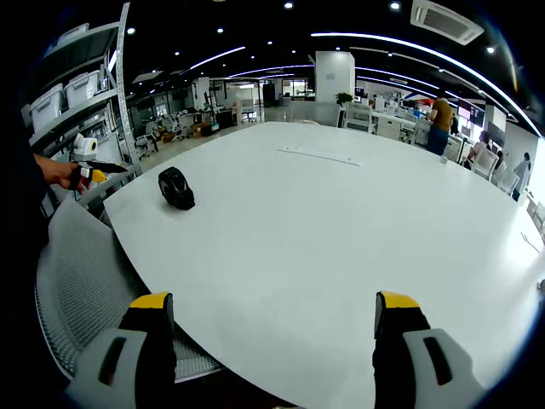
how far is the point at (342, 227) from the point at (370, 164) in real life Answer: 35.6 cm
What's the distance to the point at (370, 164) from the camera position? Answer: 52.5 cm
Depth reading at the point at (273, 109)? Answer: 537.6 cm
